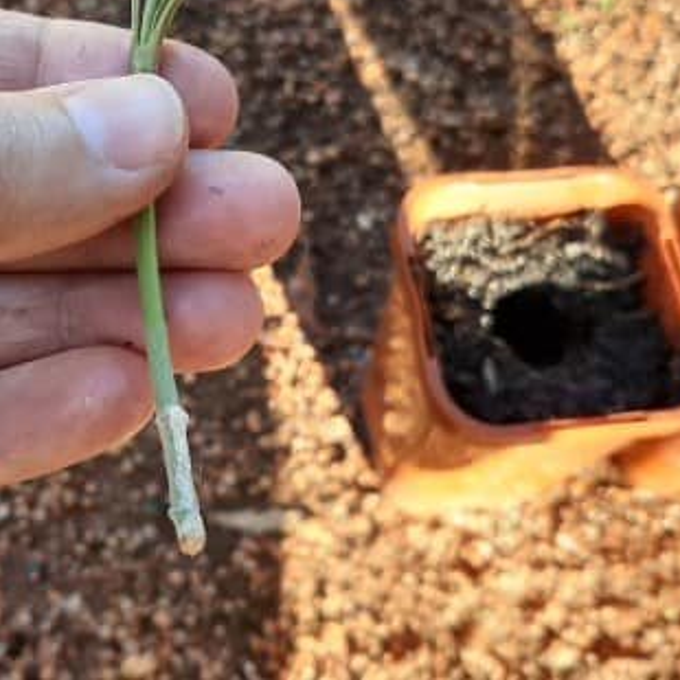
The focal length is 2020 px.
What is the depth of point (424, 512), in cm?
48.6
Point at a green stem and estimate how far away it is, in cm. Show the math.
Location: (163, 360)
Opposite edges: (137, 40), (189, 553)
Apparent size = √((189 − 137)² + (553 − 40)²) = 516 px
Physical size ≈ 8.6 cm
Depth = focal length × physical size / apparent size = 2020 × 8.6 / 516 = 33.7 cm
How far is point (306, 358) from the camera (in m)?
0.510
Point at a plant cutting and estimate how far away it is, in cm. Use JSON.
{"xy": [156, 5], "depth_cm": 36.6}
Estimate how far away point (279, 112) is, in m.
0.551
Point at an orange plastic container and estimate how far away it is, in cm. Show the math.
Location: (542, 448)
Opposite edges: (393, 501), (648, 185)
Apparent size = √((648 − 393)² + (501 − 185)²) = 406 px
Physical size ≈ 9.2 cm
Depth = focal length × physical size / apparent size = 2020 × 9.2 / 406 = 45.8 cm
